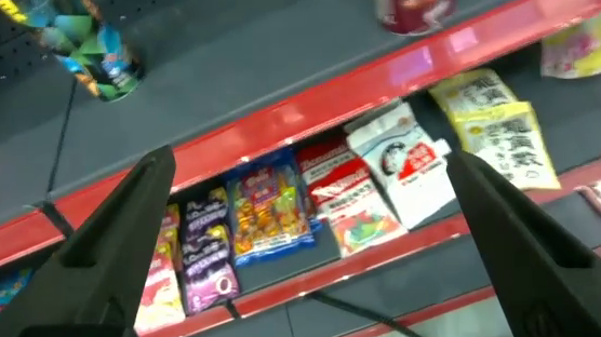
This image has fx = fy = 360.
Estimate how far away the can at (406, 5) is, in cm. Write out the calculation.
True size ≈ 6.2 cm
Edges: (376, 5), (453, 5)
Apparent size = 453 − 376 = 77 px
Depth = focal length × true size / apparent size = 360 × 6.2 / 77 = 29.0 cm
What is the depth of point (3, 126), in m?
0.500
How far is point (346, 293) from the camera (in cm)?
98.5
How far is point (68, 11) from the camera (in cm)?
34.8
